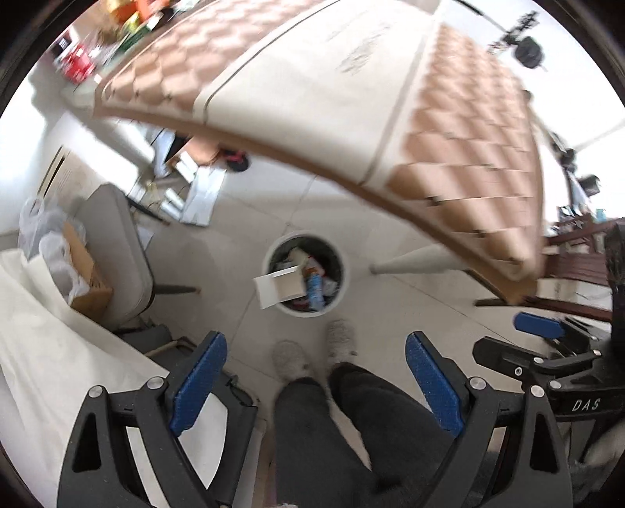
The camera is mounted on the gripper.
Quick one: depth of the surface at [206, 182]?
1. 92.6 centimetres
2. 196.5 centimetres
1
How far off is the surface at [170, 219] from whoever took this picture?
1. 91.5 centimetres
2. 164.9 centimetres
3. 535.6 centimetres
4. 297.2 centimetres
1
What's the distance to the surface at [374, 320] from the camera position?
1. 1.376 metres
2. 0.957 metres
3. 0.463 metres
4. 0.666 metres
2
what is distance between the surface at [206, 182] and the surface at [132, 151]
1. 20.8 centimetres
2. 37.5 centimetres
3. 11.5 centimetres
2
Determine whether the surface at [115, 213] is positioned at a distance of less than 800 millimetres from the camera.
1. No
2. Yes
2
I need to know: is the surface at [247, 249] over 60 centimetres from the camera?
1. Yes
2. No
1
